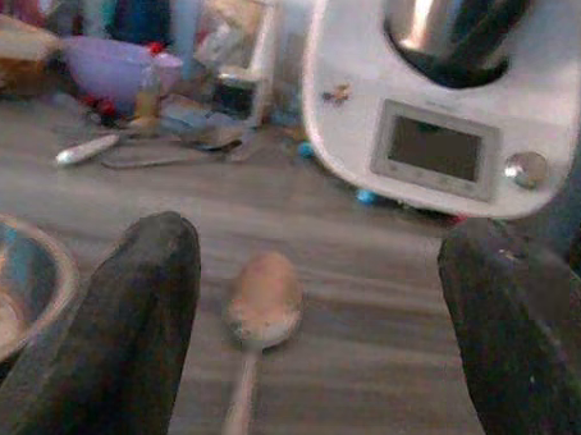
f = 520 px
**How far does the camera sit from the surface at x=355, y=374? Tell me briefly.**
Somewhere near 279 mm.

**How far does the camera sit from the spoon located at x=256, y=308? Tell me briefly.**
Somewhere near 288 mm.

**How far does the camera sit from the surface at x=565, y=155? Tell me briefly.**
Somewhere near 518 mm.

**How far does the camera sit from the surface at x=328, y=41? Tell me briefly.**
Somewhere near 531 mm.

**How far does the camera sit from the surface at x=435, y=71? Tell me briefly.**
Somewhere near 535 mm.

